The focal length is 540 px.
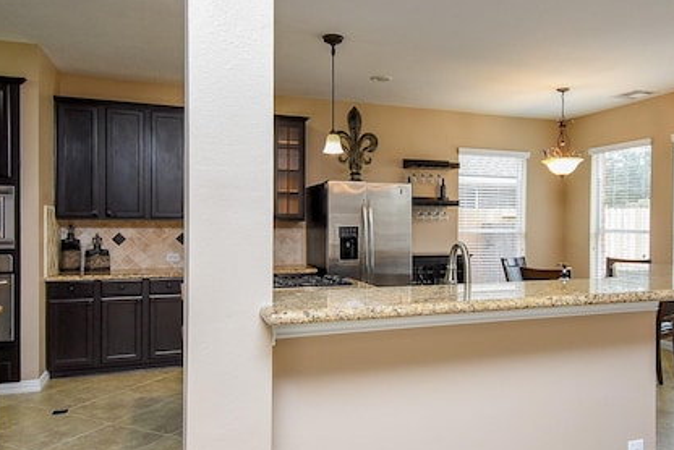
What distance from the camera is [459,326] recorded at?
1.90 metres

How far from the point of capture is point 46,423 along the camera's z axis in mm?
3627

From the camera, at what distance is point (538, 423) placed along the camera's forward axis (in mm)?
2035

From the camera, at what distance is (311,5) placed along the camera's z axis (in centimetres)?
359

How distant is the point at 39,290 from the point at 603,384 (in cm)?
417

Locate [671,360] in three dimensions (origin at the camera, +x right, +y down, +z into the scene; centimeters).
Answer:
(337, 136, 528)

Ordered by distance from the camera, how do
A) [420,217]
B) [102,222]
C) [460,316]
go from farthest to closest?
[420,217]
[102,222]
[460,316]

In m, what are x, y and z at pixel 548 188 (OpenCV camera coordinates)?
(2.77, -0.47, 7.06)

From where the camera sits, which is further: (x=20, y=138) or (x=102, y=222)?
(x=102, y=222)

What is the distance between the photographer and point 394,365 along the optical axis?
1.81 m

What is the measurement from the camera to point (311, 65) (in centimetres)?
483

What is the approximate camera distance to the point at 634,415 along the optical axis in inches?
86.5

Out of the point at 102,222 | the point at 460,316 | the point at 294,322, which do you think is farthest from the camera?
the point at 102,222

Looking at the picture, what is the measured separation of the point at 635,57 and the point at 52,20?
4.50 metres

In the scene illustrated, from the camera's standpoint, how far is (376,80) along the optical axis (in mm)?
5301

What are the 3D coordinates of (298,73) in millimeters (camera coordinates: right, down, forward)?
(-341, -1373, 5087)

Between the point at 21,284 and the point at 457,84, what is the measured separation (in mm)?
4267

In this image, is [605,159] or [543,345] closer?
[543,345]

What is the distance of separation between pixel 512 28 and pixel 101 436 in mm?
3924

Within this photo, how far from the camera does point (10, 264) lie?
170 inches

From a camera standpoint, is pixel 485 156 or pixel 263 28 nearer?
pixel 263 28

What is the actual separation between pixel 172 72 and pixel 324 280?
2.61m

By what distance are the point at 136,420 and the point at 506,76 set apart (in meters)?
4.28
